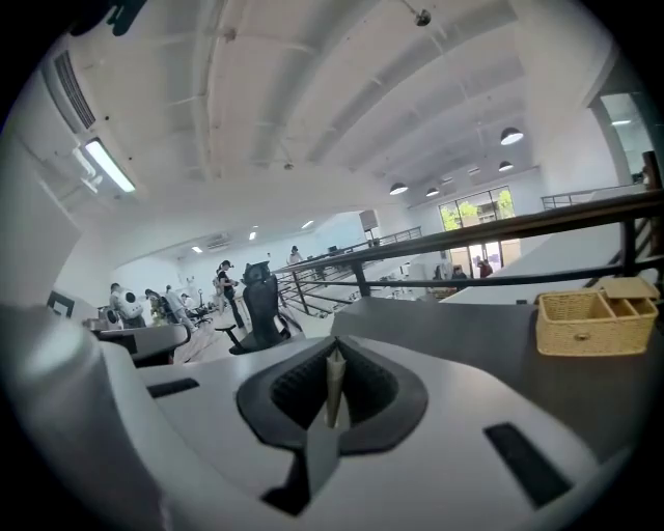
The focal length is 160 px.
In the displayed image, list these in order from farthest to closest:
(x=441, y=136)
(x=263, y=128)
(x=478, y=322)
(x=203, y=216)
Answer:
(x=441, y=136)
(x=203, y=216)
(x=263, y=128)
(x=478, y=322)

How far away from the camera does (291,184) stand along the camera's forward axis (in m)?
3.880

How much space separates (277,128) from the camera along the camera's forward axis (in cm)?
234.9

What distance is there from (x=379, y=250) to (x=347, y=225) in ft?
16.054

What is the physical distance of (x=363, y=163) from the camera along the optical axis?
183.53 inches

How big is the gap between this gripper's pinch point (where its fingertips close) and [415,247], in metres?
0.705

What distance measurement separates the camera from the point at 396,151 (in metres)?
4.167

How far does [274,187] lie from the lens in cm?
363.0

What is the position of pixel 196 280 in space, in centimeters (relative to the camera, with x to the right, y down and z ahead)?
(-500.7, 70.5, 437.4)

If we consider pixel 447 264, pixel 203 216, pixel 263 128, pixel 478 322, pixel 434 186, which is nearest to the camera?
pixel 478 322

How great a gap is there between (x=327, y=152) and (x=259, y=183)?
1899 mm

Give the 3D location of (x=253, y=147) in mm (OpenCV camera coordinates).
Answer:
(-1799, -2389, 2644)

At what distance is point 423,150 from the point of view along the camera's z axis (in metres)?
4.122

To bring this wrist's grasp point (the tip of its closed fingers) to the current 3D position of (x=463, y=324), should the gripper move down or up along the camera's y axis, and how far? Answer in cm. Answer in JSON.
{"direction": "down", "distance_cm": 14.6}

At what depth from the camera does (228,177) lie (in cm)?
296.3

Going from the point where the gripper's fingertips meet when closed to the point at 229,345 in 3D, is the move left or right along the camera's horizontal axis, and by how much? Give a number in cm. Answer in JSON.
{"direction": "left", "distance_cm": 195.3}

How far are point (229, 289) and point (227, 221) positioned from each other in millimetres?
1524

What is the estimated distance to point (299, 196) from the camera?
403.0 cm

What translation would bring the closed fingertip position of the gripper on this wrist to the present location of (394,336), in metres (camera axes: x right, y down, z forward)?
(0.193, 0.199, 0.367)

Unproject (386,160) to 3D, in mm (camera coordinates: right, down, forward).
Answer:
(1599, -3370, 4606)

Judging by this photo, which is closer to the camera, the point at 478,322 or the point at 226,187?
the point at 478,322

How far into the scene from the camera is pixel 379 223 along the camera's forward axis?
539.0cm

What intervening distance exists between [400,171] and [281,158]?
14.556 ft

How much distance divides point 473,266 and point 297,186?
24.786 ft

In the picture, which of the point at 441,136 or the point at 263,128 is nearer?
the point at 263,128

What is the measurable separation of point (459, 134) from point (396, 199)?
3.384 meters
